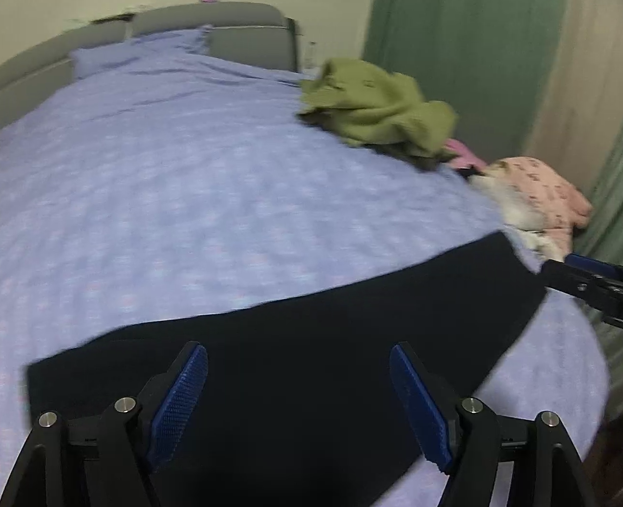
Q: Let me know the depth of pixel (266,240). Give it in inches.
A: ~18.2 inches
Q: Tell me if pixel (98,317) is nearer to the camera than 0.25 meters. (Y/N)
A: N
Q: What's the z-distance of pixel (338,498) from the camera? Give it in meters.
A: ~0.216 meters
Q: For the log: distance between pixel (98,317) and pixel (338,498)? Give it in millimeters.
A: ~359 millimeters
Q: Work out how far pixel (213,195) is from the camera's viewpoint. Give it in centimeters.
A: ~51.1 centimeters
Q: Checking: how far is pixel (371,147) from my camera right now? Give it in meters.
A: ~0.765 meters
